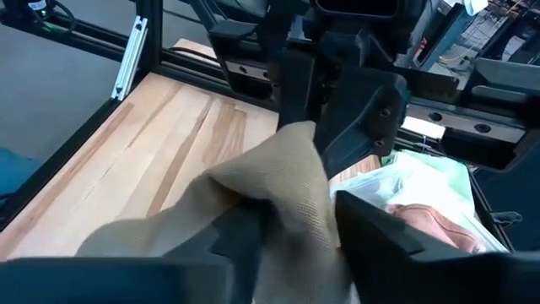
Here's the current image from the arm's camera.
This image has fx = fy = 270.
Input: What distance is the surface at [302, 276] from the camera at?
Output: around 3.5 in
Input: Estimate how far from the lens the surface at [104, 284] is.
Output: around 1.4 in
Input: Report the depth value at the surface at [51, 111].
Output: around 55.8 in
